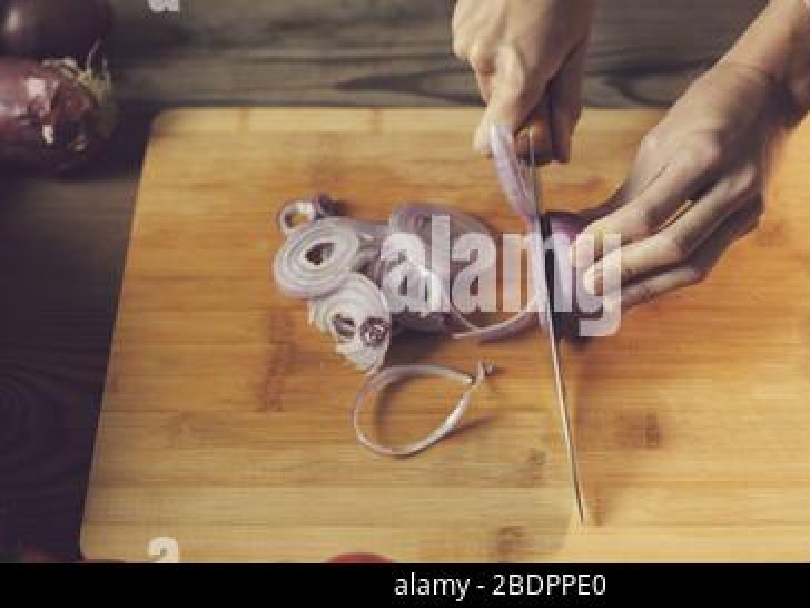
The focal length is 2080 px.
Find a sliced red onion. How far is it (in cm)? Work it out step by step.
Location: (406, 375)
Edge pixels: (354, 428), (492, 370)
Size in the image = sqrt((492 - 354)^2 + (428 - 370)^2) = 150 px
Actual size ≈ 7.3 cm
Distance from the camera = focal length * actual size / size in the image = 2080 * 7.3 / 150 = 101.2 cm
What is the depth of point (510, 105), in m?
0.994
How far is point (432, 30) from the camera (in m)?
1.168
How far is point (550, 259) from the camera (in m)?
1.007
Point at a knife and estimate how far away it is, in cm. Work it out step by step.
Location: (548, 308)
Edge pixels: (530, 125), (584, 522)
Size in the image = sqrt((584 - 530)^2 + (522 - 125)^2) = 401 px
Actual size ≈ 19.2 cm
Distance from the camera = focal length * actual size / size in the image = 2080 * 19.2 / 401 = 99.6 cm
